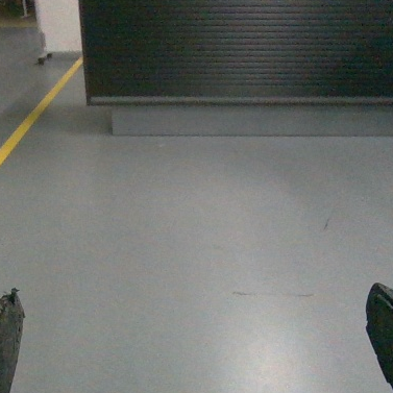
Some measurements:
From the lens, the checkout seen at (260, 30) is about 168.8 centimetres away.
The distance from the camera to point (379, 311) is 9.6 centimetres.
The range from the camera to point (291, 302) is 92.5 centimetres.
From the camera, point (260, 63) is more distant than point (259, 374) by 97.9 centimetres.
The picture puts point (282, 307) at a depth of 91.1 centimetres.
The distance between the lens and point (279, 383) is 74.5 centimetres.
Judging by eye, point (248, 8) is 165.8 centimetres from the camera.
